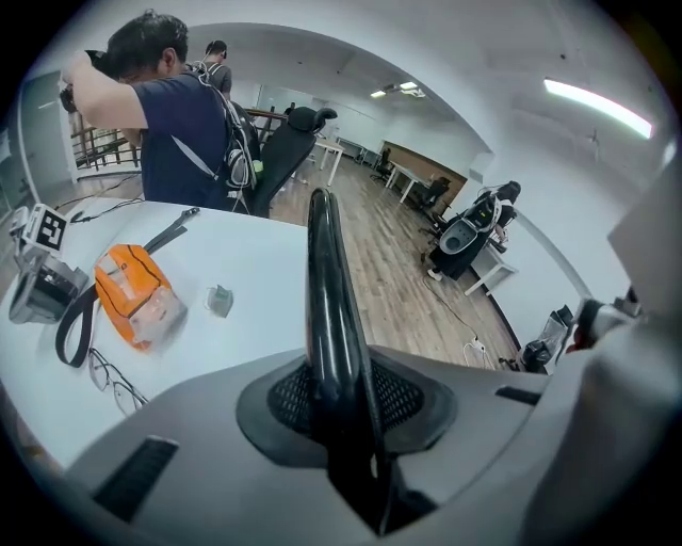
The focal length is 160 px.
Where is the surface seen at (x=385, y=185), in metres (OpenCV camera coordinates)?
(1.470, -2.741, 4.867)

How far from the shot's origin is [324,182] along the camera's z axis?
2974mm

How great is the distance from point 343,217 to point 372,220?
21.83 inches

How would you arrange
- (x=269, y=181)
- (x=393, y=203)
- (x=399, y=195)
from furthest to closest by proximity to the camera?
(x=399, y=195), (x=393, y=203), (x=269, y=181)

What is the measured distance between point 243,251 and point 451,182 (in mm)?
4560

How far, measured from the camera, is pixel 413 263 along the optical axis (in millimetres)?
2054

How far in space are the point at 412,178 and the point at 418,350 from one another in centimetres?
416.8

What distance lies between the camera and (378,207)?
307.7 centimetres

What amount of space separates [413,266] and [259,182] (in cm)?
195.1

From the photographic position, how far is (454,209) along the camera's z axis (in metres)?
3.100

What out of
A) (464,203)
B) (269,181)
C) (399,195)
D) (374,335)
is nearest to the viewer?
(269,181)

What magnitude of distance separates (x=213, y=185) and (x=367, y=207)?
8.729 feet

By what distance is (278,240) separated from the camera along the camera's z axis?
348 millimetres

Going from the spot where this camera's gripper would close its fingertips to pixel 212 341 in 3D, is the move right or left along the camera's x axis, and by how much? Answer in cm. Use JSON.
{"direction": "left", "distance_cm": 19.4}

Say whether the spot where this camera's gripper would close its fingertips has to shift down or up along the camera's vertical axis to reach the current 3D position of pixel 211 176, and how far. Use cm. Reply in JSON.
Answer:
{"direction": "up", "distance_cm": 39.6}

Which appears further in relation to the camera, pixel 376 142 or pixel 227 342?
pixel 376 142

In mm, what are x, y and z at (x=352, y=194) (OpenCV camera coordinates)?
(228, -1465, 3040)

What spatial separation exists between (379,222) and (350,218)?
60.1 centimetres

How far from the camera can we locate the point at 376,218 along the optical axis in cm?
263.9

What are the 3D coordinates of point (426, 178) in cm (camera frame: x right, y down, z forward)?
(242.1, -251.3, 386.4)

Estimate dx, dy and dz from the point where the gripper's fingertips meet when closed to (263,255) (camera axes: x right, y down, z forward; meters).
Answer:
(-0.166, -0.079, 0.200)

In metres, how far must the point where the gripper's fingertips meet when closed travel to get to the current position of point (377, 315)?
1.251

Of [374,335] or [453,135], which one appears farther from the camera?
[453,135]

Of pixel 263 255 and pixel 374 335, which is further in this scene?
pixel 374 335

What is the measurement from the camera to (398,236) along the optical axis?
8.086ft

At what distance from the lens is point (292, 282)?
0.981 feet

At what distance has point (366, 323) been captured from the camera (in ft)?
3.880
